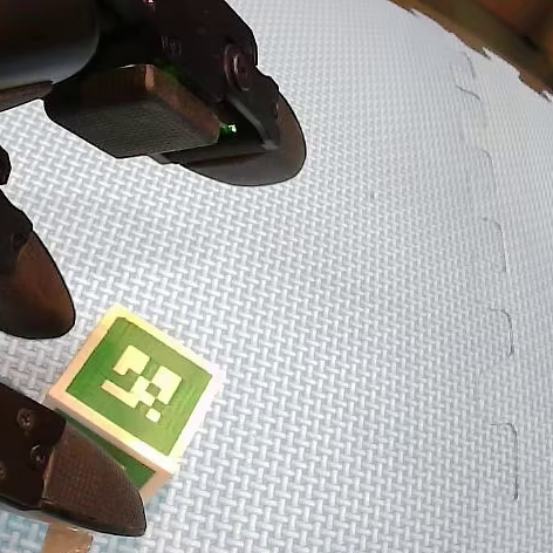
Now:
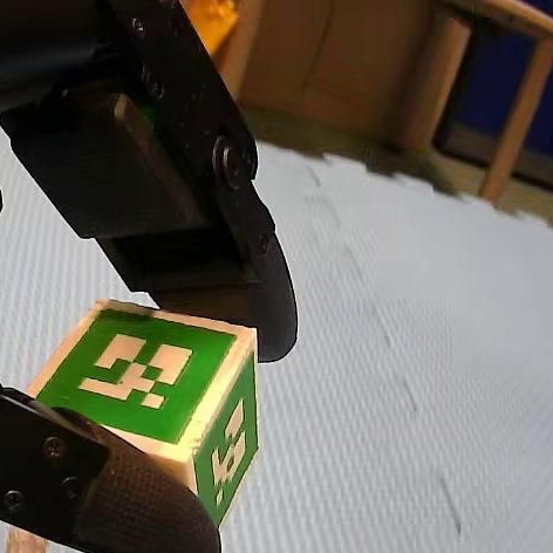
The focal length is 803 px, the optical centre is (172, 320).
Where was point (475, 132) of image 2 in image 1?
out of view
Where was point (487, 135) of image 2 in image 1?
out of view
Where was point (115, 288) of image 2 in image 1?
hidden
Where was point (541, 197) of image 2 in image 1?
out of view
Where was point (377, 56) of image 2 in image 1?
out of view
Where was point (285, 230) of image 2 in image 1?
[434, 114]
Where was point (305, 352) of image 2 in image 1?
[427, 250]
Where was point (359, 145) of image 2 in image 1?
[501, 29]
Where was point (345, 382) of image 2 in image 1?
[456, 296]
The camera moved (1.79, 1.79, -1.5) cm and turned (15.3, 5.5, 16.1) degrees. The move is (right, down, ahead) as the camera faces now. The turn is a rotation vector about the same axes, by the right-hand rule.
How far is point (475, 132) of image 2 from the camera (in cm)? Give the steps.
Match in image 1: out of view, so can't triangulate
Depth by eye ≈ 247.0 cm
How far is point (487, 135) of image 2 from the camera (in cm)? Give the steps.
Match in image 1: out of view, so can't triangulate
Depth by eye ≈ 247.1 cm
